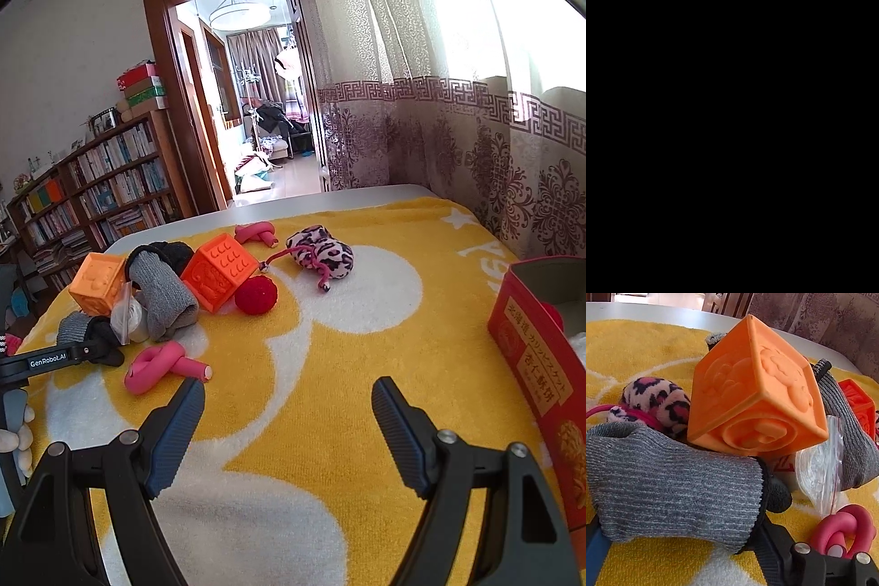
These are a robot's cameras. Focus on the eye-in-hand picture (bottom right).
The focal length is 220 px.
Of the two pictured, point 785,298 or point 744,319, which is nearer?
point 744,319

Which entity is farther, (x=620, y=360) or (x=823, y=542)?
(x=620, y=360)

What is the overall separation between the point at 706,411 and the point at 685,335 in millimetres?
249

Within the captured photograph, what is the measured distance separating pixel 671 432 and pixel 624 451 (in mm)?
54

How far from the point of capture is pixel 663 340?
0.889 ft

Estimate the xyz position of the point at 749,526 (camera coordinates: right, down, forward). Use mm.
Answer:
(9, 38, 95)

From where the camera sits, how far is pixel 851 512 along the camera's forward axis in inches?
5.99

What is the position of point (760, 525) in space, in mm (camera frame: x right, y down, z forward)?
(14, 39, 97)

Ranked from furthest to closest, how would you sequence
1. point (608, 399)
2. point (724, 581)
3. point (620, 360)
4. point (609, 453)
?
point (620, 360) → point (608, 399) → point (724, 581) → point (609, 453)

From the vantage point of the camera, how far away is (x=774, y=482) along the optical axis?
0.12 meters

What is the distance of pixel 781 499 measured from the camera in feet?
0.42

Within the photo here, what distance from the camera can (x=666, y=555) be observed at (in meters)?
0.11

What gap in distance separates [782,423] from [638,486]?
0.07 metres

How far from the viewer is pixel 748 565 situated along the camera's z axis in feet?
0.40

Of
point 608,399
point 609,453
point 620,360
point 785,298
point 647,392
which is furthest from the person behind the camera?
point 785,298

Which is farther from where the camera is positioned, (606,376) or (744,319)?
(606,376)

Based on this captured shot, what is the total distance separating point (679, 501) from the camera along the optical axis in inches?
3.38

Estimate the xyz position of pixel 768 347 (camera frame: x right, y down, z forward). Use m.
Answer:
(0.019, -0.043, 0.100)

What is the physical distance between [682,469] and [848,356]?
687 millimetres

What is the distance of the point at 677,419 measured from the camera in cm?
14.0

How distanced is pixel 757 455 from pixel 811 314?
621mm

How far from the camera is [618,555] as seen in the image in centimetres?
9.7

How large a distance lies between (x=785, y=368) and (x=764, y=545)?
0.08m
